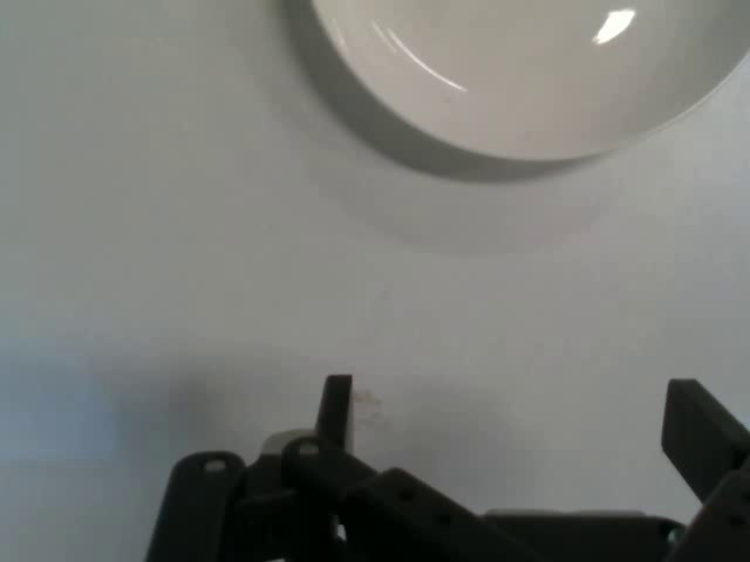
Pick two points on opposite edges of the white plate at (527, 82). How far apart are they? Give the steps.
Actual size ≈ 13.6 cm
Edge pixels: (359, 79), (724, 79)
Apparent size = 724 - 359 = 365 px
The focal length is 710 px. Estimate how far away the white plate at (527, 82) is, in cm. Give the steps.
Distance = focal length × actual size / apparent size = 710 × 13.6 / 365 = 26.5 cm
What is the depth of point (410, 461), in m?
0.300
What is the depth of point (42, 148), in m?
0.295
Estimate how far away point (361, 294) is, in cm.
29.6
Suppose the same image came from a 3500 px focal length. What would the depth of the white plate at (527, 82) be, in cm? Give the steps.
Distance = focal length × actual size / apparent size = 3500 × 13.6 / 365 = 130.4 cm
